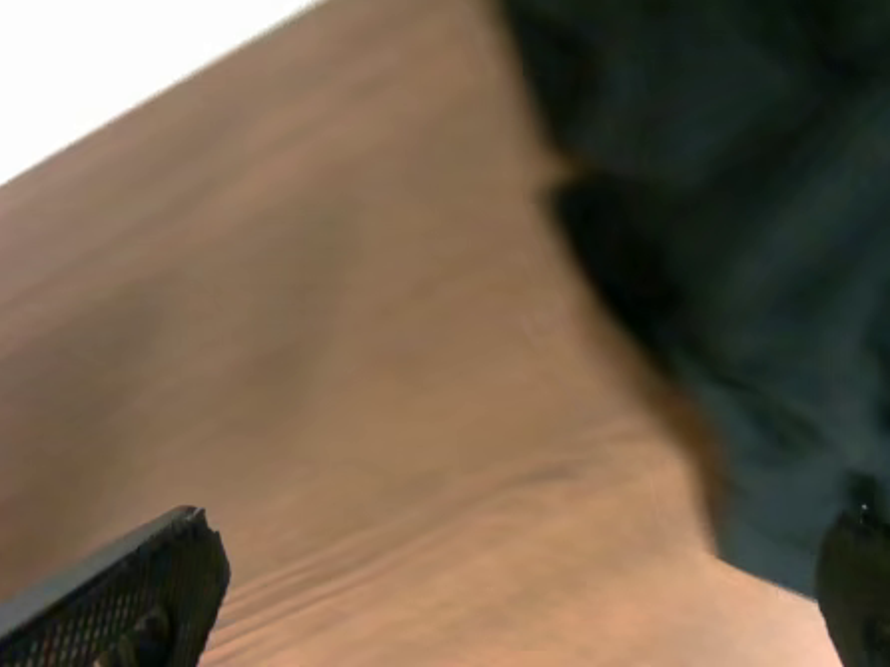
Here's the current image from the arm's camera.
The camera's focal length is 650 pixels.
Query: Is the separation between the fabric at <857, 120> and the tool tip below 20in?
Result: yes
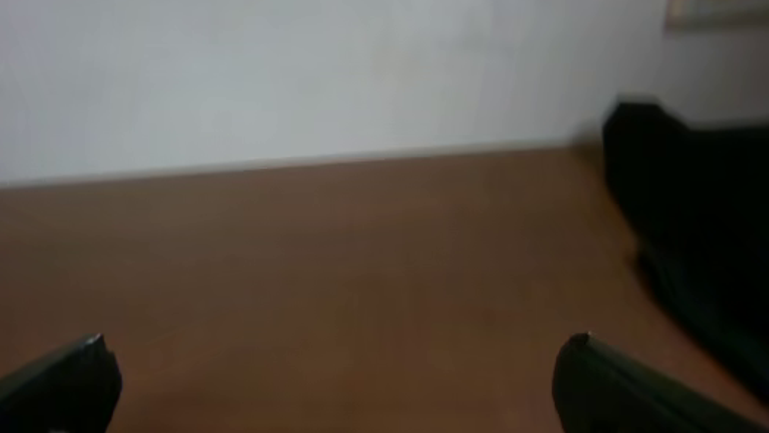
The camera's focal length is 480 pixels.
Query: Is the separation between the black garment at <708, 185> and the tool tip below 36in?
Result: yes
